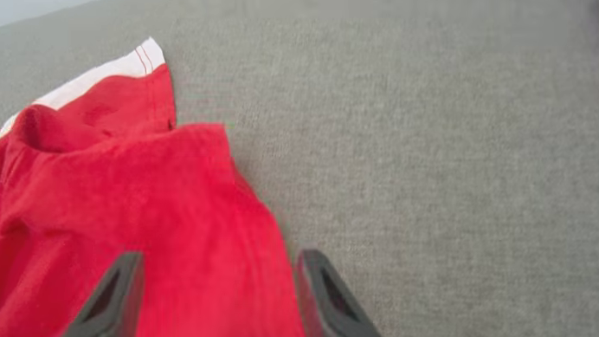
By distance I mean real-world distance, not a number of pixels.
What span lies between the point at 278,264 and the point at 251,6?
7.99 inches

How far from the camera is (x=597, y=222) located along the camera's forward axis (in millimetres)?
162

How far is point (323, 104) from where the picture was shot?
22.3 cm

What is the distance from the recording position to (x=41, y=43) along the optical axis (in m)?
0.359

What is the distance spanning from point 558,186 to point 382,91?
0.086 meters

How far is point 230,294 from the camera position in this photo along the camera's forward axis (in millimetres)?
165

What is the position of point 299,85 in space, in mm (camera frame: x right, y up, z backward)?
(-1, 44, -235)

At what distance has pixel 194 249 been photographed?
17.7 centimetres

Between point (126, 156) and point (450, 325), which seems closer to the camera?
point (450, 325)

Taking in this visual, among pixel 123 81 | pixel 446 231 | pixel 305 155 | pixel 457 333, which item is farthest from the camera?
pixel 123 81

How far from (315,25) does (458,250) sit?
162 millimetres

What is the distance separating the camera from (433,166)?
188 mm

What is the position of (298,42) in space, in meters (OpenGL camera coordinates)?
(-0.002, 0.073, -0.260)

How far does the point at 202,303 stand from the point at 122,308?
8.9 cm

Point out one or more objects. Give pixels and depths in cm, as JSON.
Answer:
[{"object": "garment", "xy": [27, 271], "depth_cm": 17.9}]

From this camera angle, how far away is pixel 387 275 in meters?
0.165

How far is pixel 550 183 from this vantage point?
0.174 meters

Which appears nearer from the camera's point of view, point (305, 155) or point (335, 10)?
point (305, 155)
